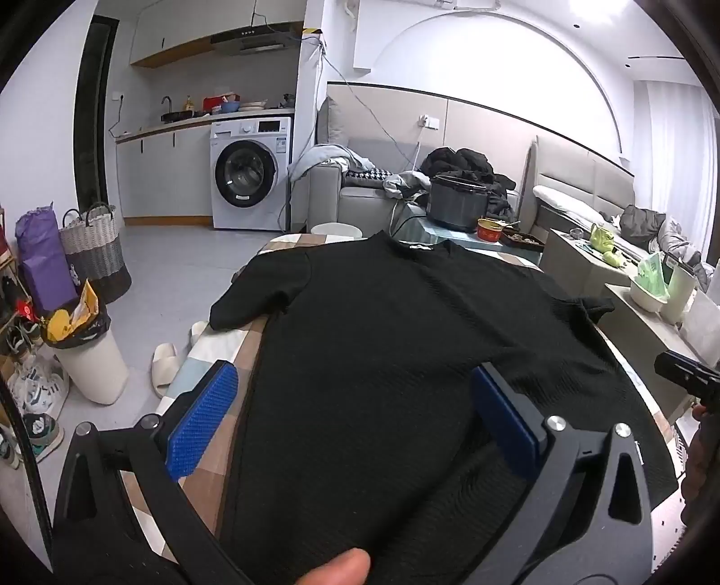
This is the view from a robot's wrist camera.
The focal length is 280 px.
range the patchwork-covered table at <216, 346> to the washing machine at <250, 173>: 254.9 cm.
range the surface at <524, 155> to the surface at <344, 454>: 358.5 cm.
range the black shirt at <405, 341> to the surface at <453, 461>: 23.8 cm.
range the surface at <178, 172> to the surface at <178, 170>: 2.1 cm.
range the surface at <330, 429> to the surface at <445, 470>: 15.1 cm.
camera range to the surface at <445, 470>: 26.7 cm.
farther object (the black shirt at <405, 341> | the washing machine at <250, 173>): The washing machine.
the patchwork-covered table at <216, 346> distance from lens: 40.4 cm.
